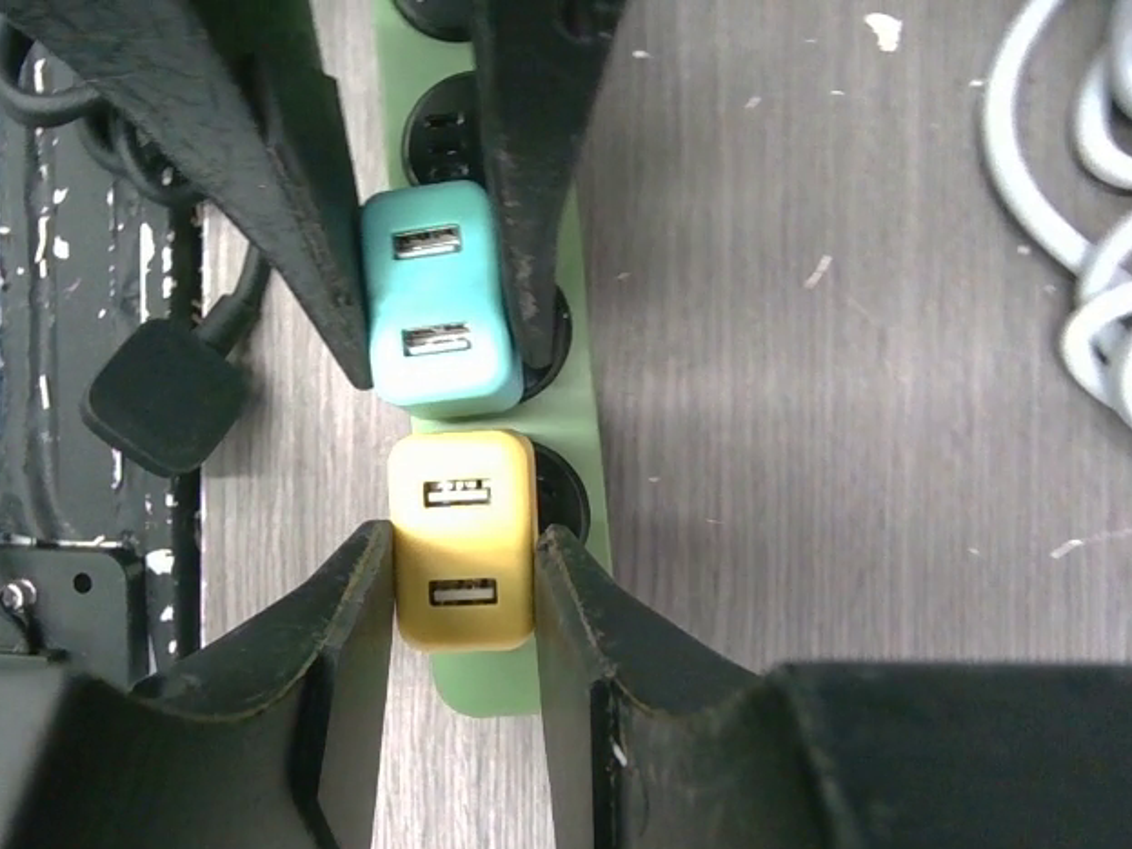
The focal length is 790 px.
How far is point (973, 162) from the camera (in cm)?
20.1
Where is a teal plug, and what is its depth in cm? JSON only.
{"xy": [446, 368], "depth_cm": 14.1}
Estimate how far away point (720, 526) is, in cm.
21.4
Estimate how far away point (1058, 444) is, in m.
0.199
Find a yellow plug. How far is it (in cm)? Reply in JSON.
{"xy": [462, 473], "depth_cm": 14.0}
